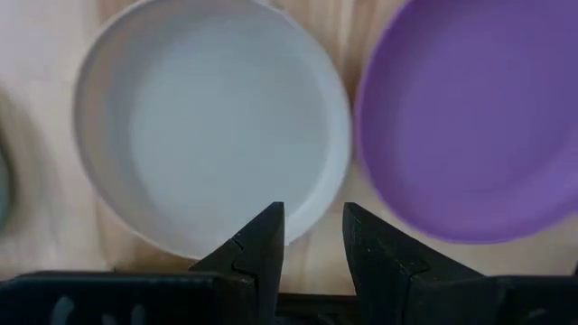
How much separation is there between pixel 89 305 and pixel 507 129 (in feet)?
0.88

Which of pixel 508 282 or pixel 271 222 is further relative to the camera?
pixel 271 222

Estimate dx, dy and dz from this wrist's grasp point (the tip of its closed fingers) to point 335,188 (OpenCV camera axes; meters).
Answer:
(0.023, -0.002, 0.107)

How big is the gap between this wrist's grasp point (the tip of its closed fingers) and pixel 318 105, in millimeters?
120

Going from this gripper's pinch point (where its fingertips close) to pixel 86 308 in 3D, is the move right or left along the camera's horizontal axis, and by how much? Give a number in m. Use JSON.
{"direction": "left", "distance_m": 0.035}

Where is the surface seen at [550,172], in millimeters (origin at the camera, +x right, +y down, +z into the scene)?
(209, 6, 233)

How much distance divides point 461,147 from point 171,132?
22.1 centimetres

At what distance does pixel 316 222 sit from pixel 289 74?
112 millimetres

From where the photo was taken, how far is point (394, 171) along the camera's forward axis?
22.6cm

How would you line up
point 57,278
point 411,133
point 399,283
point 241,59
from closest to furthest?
point 57,278
point 399,283
point 241,59
point 411,133

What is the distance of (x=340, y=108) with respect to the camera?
0.21 m

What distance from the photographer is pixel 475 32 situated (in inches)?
7.81

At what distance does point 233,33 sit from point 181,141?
0.281ft

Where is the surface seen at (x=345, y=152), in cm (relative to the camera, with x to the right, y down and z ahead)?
(3.9, -0.9, 21.1)

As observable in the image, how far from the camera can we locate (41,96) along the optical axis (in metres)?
0.20

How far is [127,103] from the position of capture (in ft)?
0.68

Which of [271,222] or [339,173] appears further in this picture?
[339,173]

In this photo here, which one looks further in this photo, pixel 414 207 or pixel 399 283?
pixel 414 207

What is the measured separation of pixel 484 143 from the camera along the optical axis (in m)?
0.23

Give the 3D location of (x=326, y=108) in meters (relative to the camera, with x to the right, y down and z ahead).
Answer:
(0.026, -0.041, 0.212)

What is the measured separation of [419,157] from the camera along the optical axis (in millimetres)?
228

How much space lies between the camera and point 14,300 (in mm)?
34

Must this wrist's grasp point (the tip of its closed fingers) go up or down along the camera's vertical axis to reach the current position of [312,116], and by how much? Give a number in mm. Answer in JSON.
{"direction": "up", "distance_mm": 55}

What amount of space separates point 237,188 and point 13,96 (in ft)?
0.56

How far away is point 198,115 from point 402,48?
15.0cm

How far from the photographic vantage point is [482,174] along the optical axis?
9.20 inches

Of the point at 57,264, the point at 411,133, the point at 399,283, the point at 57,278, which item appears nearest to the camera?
the point at 57,278
